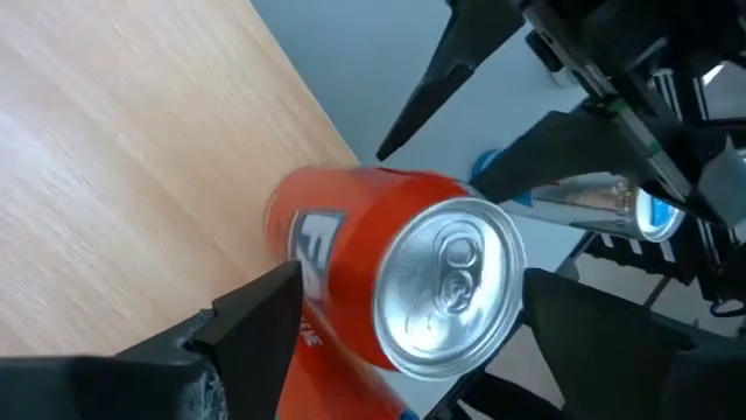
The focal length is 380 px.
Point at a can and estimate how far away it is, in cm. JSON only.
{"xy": [389, 232], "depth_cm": 10.1}
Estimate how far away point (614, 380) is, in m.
0.069
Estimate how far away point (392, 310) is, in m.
0.102
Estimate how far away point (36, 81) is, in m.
0.152
